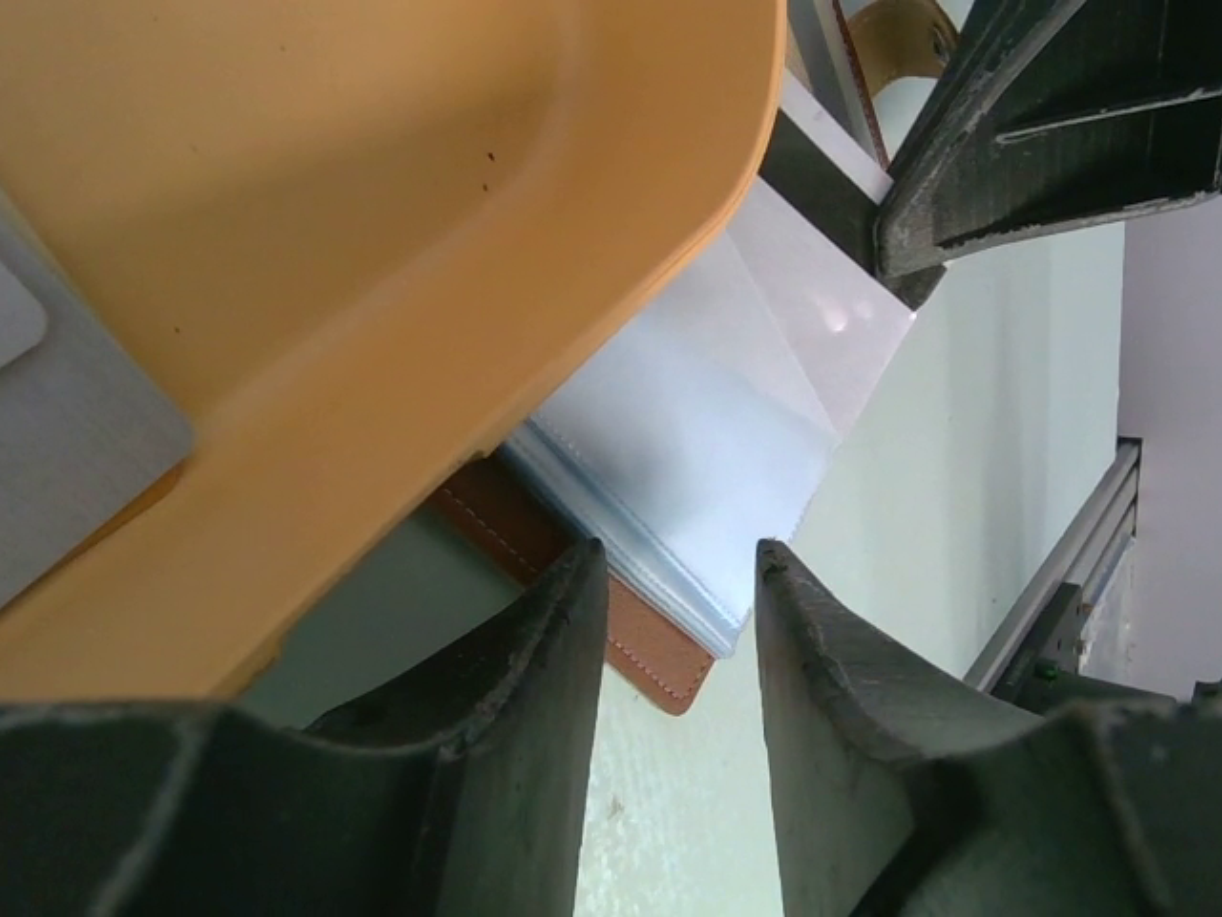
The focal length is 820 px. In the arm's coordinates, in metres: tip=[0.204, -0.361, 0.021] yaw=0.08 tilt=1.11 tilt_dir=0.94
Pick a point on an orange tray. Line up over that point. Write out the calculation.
Orange tray: pixel (361, 199)
Spot straight below the gripper: (652, 555)
Offset right in the picture: about -0.051 m
Offset up in the picture: about 0.058 m
Picture right, in the arm's axes = (cos(yaw), sin(yaw)) = (cos(0.08), sin(0.08)) = (0.997, 0.080)
Picture up, in the arm's axes = (-sin(yaw), cos(yaw)) = (-0.080, 0.997)
Move = offset right * picture right + offset up * picture up = -0.051 * (0.997, 0.080) + 0.058 * (-0.080, 0.997) = (-0.055, 0.054) m
Target = tip + move = (0.204, -0.361) + (-0.055, 0.054) = (0.149, -0.307) m
Length of the move = sqrt((-0.055)^2 + 0.054^2) = 0.077 m
Lined up before the move (within 0.02 m)? 0.077 >= 0.02, so no
